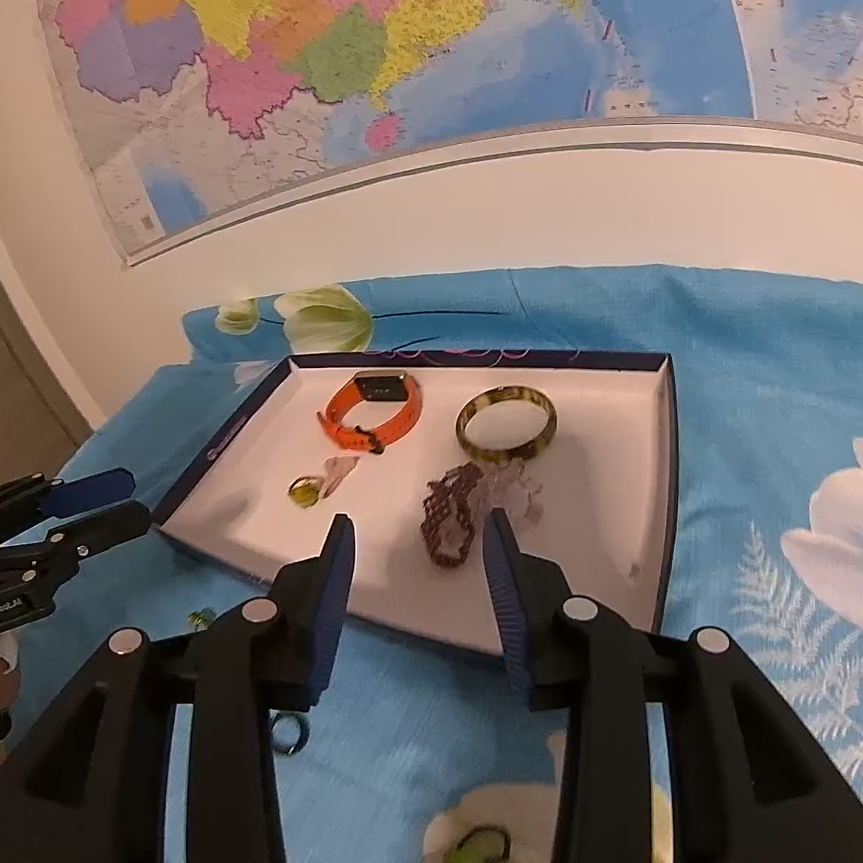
Prompt: If the map stays put, which way does the orange watch go to reach it, right or left?
Response: left

Prompt: Would the orange watch be narrow enough for fingers opened to 2 inches?
Response: no

Prompt: To reach the orange watch, which way would the blue cloth located at 792,361 need to slide across the image, right or left?
Response: left

